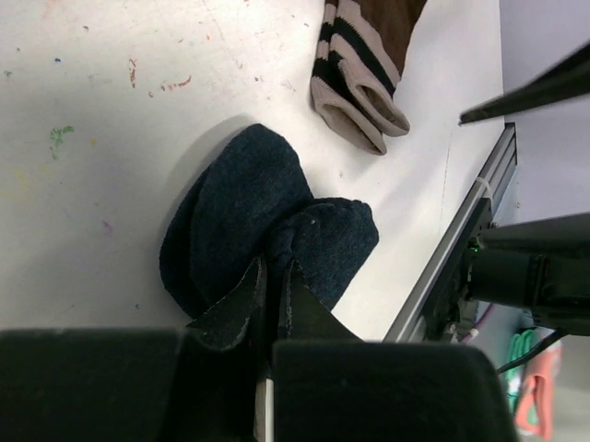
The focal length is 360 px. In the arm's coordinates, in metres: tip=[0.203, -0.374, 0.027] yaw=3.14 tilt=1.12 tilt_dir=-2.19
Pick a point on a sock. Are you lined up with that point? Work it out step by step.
Sock: pixel (253, 188)
Spot straight below the gripper: (248, 260)
Offset right in the image ≈ -0.005 m
Offset up in the image ≈ 0.032 m
Image right, in the arm's axes = (cos(yaw), sin(yaw)) = (cos(3.14), sin(3.14)) = (-1.000, 0.002)
Image up, in the arm's axes = (-sin(yaw), cos(yaw)) = (-0.002, -1.000)
Move = offset right · image right + offset up · image up = -0.005 · (-1.000, 0.002) + 0.032 · (-0.002, -1.000) = (0.005, -0.032) m
New position = tip + move = (0.203, -0.374) + (0.005, -0.032) = (0.208, -0.406) m
Length of the move = √(0.005² + (-0.032)²) = 0.032 m
Lined up (within 0.02 m)? 0.032 ≥ 0.02, so no
